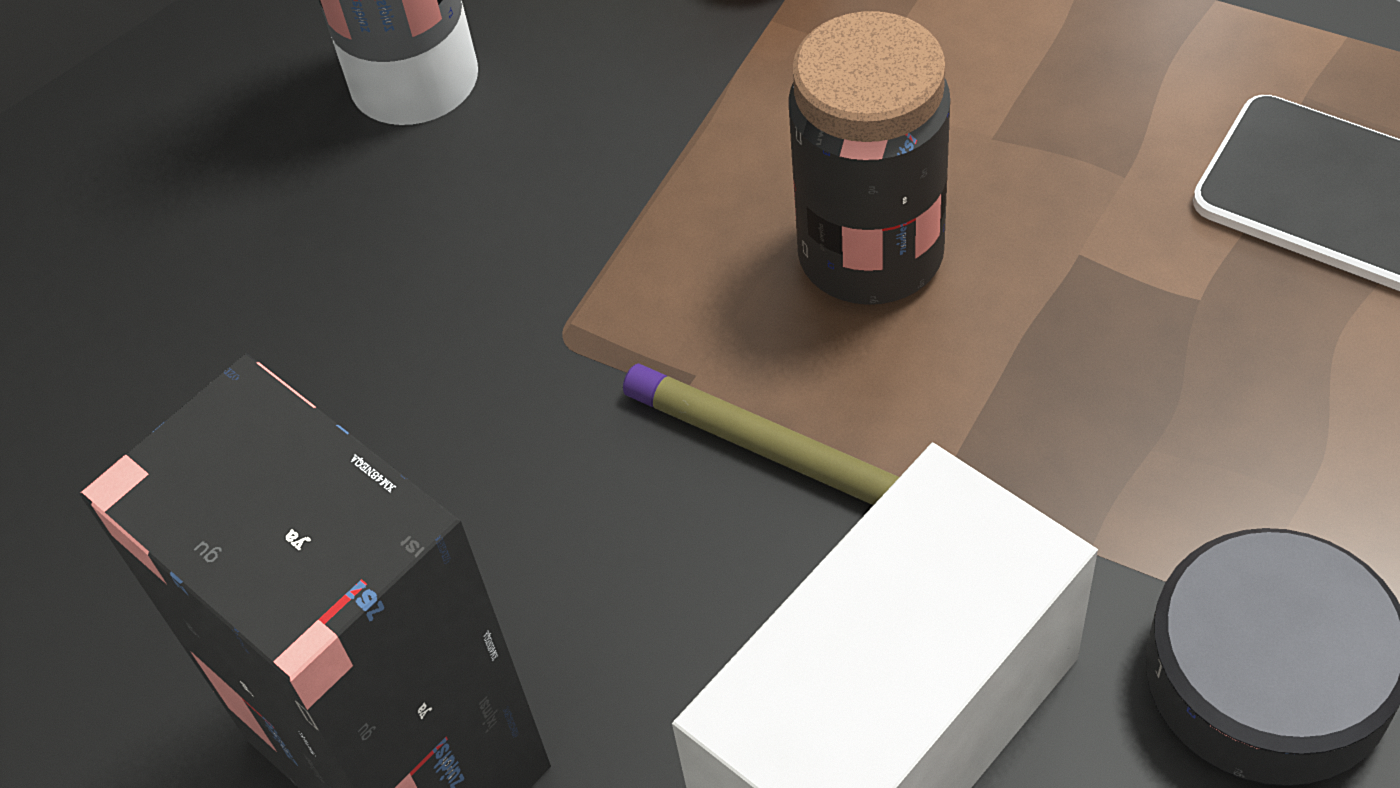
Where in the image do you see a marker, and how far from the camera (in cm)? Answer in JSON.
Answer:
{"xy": [758, 434], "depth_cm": 71.8}

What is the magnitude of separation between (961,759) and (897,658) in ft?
0.161

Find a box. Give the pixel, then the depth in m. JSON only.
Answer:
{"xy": [319, 594], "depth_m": 0.510}

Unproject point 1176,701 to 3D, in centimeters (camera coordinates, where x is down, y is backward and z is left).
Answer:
(10.4, -62.8, -16.0)

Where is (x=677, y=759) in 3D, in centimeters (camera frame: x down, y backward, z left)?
(12.9, -65.9, 0.8)

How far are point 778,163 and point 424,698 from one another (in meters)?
0.338

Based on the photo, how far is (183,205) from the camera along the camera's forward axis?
2.715 ft

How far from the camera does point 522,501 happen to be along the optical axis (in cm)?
72.5

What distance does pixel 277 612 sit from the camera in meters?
0.508

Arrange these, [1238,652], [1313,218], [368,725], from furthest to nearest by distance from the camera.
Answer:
[1313,218] > [1238,652] > [368,725]

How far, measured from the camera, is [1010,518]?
2.003 ft

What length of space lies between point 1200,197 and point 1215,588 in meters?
0.201

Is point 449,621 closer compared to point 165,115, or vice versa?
point 449,621

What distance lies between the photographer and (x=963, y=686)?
57.8cm

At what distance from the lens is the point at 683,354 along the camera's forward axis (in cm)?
75.8

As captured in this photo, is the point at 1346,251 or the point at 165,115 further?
the point at 165,115

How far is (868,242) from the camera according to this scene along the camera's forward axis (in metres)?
0.725

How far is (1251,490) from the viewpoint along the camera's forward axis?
70.1cm

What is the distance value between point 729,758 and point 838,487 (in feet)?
0.535
